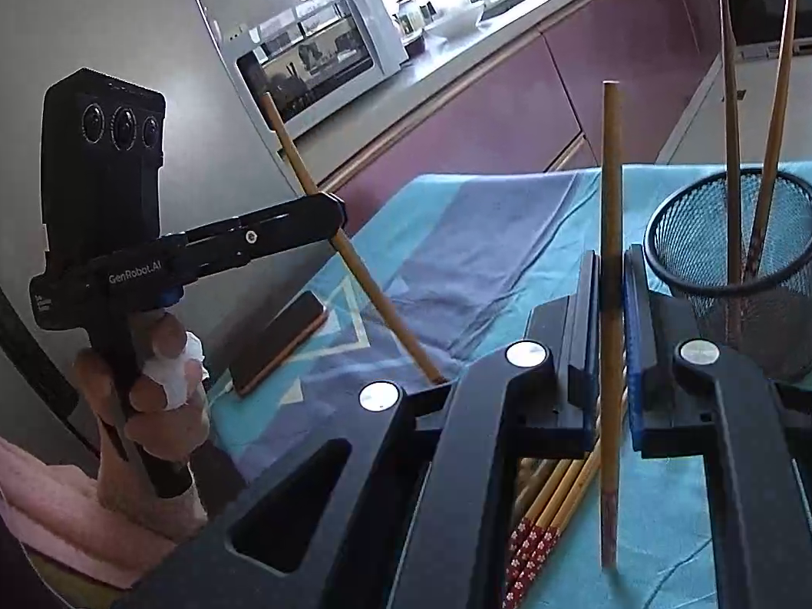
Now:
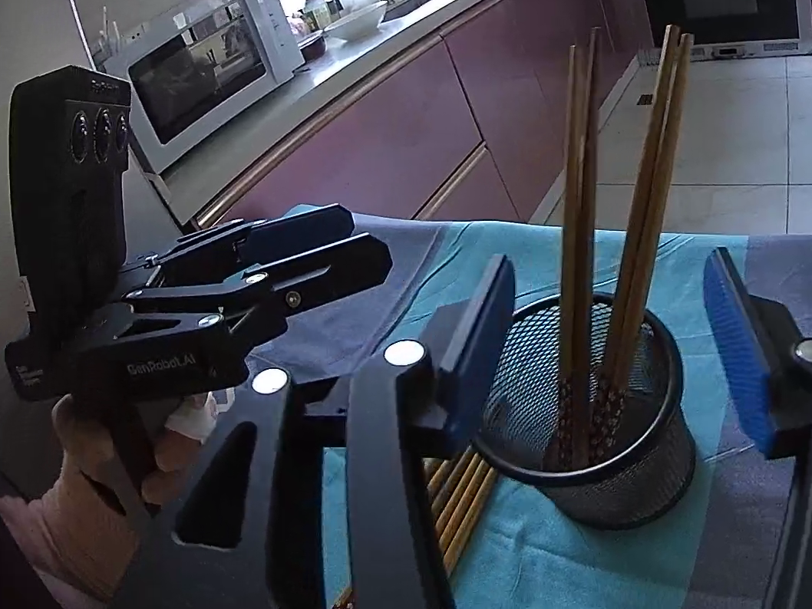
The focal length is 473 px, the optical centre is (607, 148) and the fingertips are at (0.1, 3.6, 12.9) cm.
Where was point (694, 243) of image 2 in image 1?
[807, 167]
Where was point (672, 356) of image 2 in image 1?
out of view
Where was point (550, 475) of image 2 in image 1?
[722, 288]
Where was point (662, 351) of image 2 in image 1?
[809, 202]
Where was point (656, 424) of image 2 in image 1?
[806, 250]
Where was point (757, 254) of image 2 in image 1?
out of view
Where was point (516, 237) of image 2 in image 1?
[648, 176]
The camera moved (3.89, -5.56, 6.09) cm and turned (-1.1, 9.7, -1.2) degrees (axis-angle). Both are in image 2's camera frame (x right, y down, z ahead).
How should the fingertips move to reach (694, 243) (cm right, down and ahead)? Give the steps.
Same point in image 1: (807, 167)
Lens distortion: small
Corrected for the turn = (807, 167) rotated by (1.1, -9.7, 1.2) degrees = (718, 160)
Parallax in y = 160 - 243 = -83 px
Pixels from centre = 160 - 148 = 12 px
Depth = (focal length * move down - pixels from centre * move ahead) / parallax = (473 * (-5.56) - 12 * 6.09) / (-83) = (-2629.88 - 73.08) / (-83) = -2702.96 / (-83) = 32.6 cm
Right of the camera ≈ 6.1 cm
Down from the camera ≈ 6.7 cm
Offset = (right, down, depth) - fingertips = (6.1, 6.7, 32.6) - (0.1, 3.6, 12.9) = (6.0, 3.1, 19.7) cm
Between the fingers? no
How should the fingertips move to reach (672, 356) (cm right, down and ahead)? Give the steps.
Same point in image 1: out of view, so can't triangulate
Depth ≈ 16.2 cm
Right of the camera ≈ 2.4 cm
Down from the camera ≈ 7.7 cm
Offset = (right, down, depth) - fingertips = (2.4, 7.7, 16.2) - (0.1, 3.6, 12.9) = (2.3, 4.1, 3.3) cm
Between the fingers? no
